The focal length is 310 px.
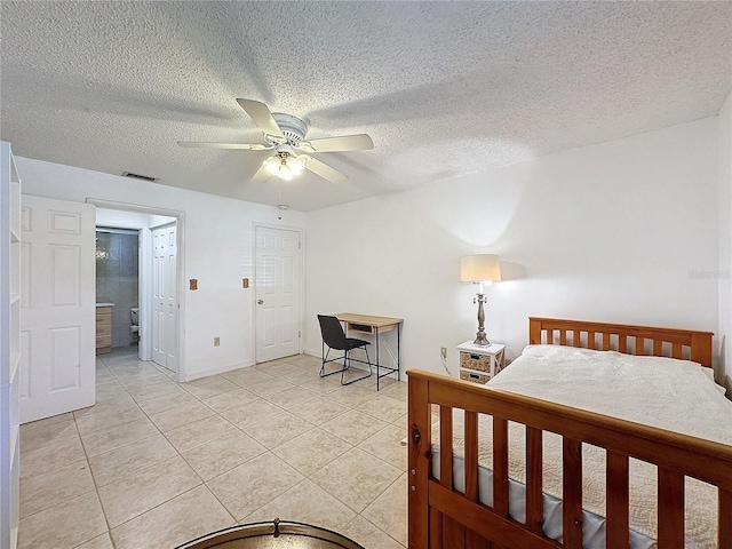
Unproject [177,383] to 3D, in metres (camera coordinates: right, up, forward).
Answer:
(-2.15, -1.25, 3.51)

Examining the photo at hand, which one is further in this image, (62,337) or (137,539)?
(62,337)

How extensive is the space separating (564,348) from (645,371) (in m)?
0.51

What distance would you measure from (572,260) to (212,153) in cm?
312

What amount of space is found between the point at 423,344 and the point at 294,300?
2.23 meters

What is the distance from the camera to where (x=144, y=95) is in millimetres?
1740

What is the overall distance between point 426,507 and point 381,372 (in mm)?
2651

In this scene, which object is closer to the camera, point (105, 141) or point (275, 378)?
point (105, 141)

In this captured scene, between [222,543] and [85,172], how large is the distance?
345 centimetres

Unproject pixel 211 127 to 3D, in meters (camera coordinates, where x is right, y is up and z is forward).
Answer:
(-1.05, 1.00, 2.10)

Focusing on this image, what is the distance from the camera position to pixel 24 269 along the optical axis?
8.39ft

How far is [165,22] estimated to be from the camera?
4.12 feet

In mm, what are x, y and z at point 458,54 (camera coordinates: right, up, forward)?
(427, 1021, 1428)

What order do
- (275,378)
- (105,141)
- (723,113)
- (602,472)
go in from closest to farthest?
1. (602,472)
2. (723,113)
3. (105,141)
4. (275,378)

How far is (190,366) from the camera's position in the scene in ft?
11.9

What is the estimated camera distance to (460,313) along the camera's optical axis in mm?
3207

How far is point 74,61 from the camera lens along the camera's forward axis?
1461 millimetres

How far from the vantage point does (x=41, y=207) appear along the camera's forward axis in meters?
2.64

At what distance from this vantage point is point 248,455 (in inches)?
83.8

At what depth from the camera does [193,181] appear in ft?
10.8

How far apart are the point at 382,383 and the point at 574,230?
2.45 meters

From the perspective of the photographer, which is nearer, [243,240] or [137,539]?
[137,539]

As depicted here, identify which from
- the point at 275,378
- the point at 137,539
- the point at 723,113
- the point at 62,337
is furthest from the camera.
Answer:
the point at 275,378
